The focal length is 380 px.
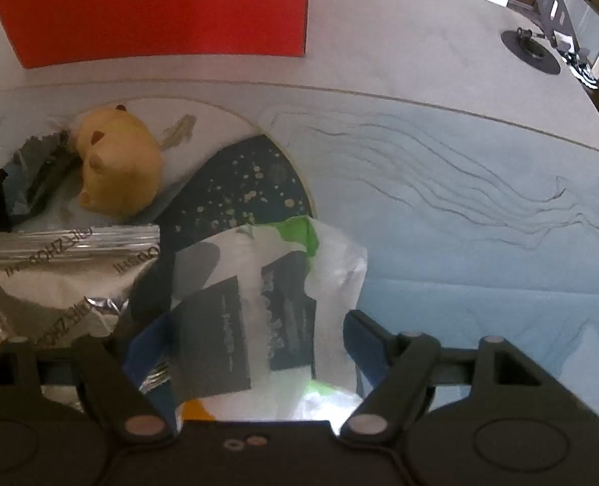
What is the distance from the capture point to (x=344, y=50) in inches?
11.58

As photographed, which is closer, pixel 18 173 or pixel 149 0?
pixel 18 173

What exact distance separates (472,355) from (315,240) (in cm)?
8.1

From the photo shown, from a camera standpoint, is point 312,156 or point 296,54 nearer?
point 312,156

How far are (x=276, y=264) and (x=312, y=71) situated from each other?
0.656ft

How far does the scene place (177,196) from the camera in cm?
21.3

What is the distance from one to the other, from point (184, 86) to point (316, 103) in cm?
10.2

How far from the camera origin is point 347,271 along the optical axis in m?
0.150

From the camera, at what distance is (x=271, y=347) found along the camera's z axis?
12.2cm

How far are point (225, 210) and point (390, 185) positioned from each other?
101 mm

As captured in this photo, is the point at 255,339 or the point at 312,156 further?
the point at 312,156

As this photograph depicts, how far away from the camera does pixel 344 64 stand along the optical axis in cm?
28.4

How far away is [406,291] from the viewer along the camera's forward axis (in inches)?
7.67

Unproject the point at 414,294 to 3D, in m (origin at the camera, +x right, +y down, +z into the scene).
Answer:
(0.062, 0.028, 0.194)

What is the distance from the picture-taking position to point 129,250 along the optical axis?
0.469 ft

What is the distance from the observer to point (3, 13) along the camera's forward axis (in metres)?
0.209

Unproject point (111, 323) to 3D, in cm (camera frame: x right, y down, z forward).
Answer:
(-7.3, 3.3, 13.3)

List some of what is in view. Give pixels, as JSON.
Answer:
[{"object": "clear plastic bag", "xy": [266, 288]}]
